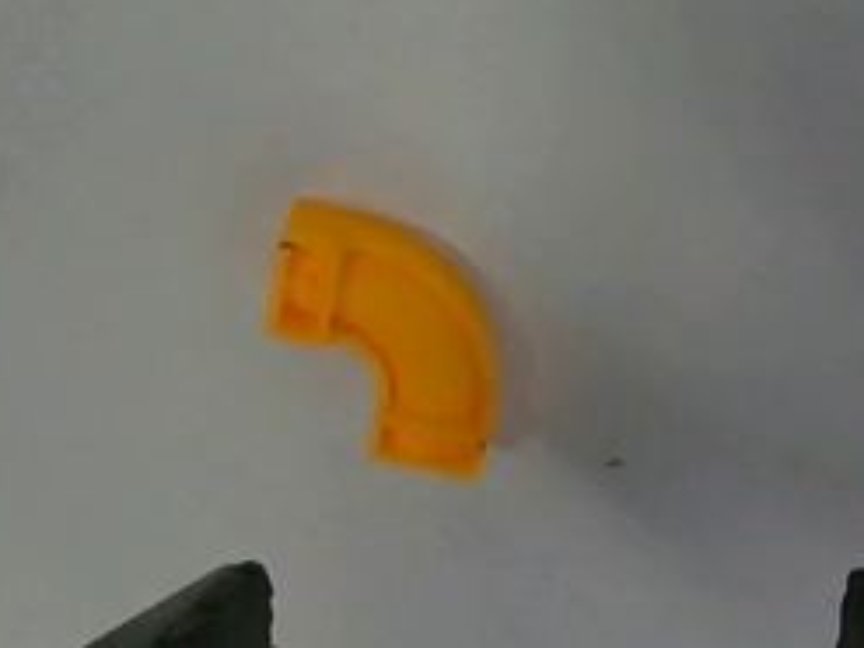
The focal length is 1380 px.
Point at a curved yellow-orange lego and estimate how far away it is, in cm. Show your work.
Location: (390, 327)
Opposite edges: (268, 320), (496, 358)
Size in the image = √((496 - 268)² + (358 - 320)²) = 231 px
Real size ≈ 3.0 cm
Depth = focal length · real size / size in the image = 1380 · 3.0 / 231 = 17.9 cm
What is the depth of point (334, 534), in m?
0.208
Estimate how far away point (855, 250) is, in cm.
17.9
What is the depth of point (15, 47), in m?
0.164
